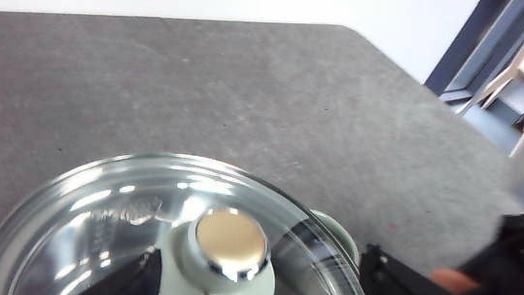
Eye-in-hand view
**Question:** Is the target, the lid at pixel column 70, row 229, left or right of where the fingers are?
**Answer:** Left.

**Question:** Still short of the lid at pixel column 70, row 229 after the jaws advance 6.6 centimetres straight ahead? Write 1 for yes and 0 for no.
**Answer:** 1

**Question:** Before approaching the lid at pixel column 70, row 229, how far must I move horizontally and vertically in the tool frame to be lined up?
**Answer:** Left 12.8 centimetres, then down 6.8 centimetres.

